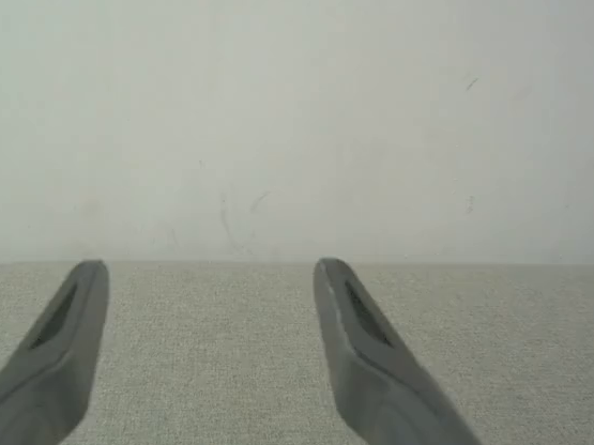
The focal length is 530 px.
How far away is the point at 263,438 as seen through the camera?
0.892ft

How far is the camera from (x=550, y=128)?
1.836 ft

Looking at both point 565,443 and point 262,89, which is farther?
point 262,89

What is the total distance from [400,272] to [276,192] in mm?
188

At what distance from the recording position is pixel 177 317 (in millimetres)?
361

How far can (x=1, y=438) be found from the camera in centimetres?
6.2

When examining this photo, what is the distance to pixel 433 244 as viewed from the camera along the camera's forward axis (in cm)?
61.0

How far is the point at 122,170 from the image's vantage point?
1.738ft

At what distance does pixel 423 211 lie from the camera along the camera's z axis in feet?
1.93

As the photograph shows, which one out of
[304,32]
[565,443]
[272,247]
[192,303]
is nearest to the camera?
[565,443]

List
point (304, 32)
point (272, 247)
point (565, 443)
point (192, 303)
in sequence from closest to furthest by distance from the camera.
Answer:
point (565, 443) < point (192, 303) < point (304, 32) < point (272, 247)

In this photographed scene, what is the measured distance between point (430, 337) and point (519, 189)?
0.997ft

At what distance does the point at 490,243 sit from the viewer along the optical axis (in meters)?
0.62

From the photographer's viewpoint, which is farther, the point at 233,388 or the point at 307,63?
the point at 307,63

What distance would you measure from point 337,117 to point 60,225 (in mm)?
319

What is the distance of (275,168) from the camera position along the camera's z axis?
0.55 m

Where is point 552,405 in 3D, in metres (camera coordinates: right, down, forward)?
(0.134, 0.097, 0.299)

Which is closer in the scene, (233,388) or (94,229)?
(233,388)

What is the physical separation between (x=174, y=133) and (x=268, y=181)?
10.9 cm

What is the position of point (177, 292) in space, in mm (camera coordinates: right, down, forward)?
(-90, 53, 389)

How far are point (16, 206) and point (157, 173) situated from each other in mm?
160

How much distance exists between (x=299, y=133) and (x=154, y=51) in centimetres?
16.2

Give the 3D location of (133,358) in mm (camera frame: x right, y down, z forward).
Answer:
(-102, 85, 322)
